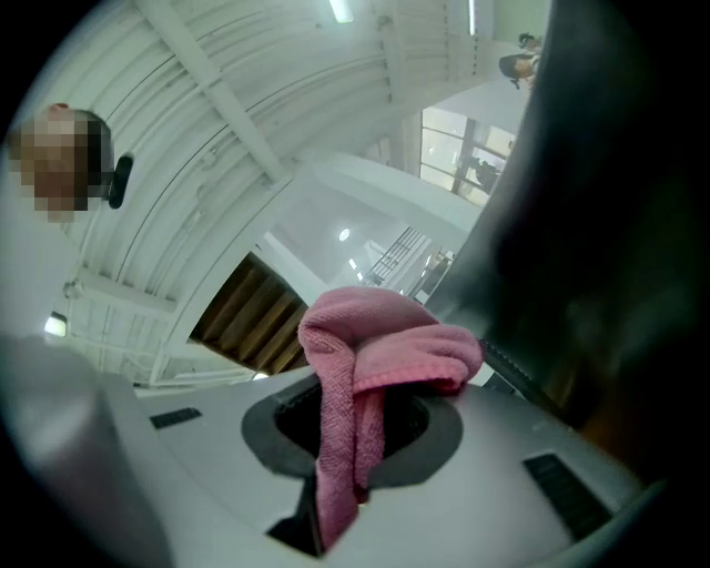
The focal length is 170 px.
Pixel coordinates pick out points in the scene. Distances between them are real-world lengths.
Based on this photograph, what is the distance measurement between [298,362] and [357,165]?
2507 millimetres

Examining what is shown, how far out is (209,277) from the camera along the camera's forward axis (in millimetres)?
1244

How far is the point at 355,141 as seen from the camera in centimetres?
147.7

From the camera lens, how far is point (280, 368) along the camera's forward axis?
2.067 m

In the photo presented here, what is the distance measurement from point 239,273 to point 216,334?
32.75 inches

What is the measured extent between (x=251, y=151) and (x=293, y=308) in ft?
5.691

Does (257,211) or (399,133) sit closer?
(257,211)

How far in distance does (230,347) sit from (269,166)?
2.098m

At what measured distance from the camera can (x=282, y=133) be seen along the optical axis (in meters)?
1.175

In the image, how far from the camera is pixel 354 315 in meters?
0.089

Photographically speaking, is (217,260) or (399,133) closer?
(217,260)

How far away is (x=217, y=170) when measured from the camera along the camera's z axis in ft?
3.295

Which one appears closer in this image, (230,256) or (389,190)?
(389,190)

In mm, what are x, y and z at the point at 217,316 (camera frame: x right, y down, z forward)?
(-1508, 409, 1562)

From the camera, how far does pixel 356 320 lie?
0.089 metres

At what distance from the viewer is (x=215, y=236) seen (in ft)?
4.221

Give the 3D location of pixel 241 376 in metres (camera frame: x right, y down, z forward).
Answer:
(-1.909, 1.657, 2.331)

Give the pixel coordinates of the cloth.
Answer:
[372,355]
